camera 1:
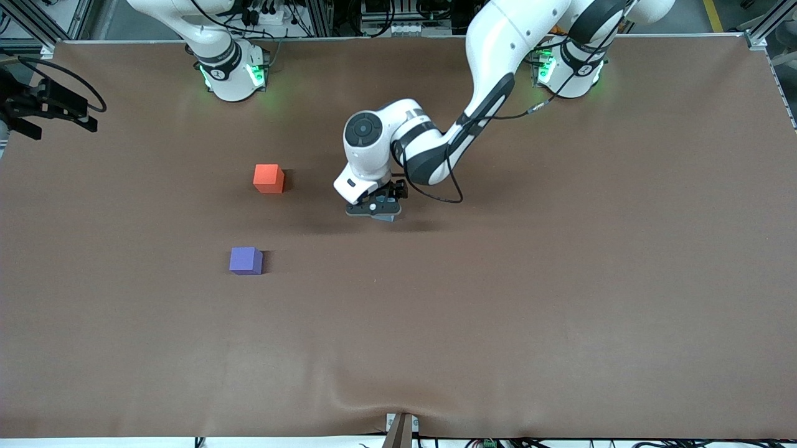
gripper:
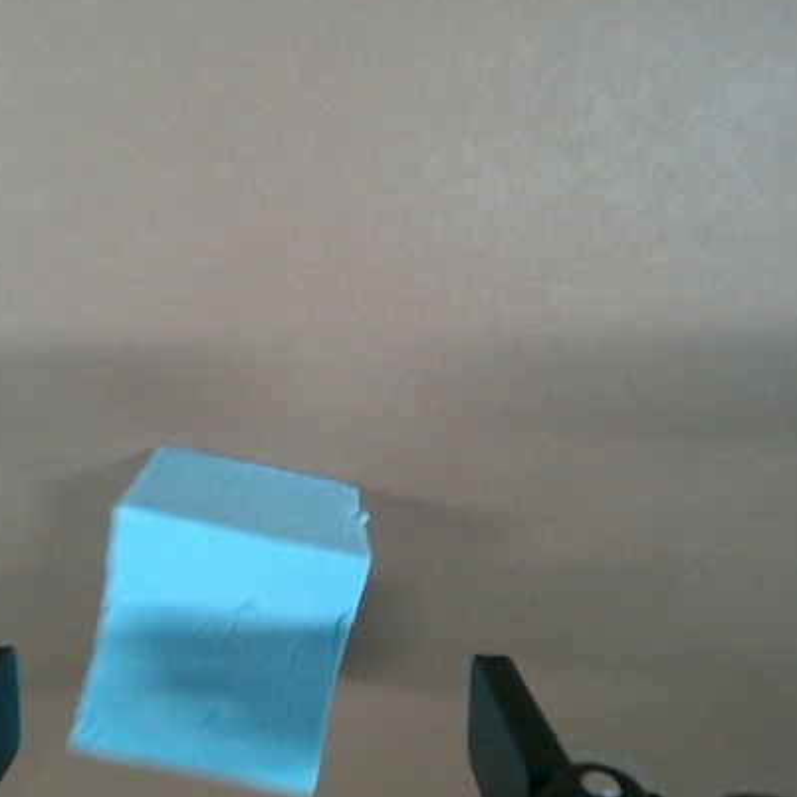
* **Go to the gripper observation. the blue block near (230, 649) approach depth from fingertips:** 0.009 meters
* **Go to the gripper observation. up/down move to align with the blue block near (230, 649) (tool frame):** 0.007 meters up
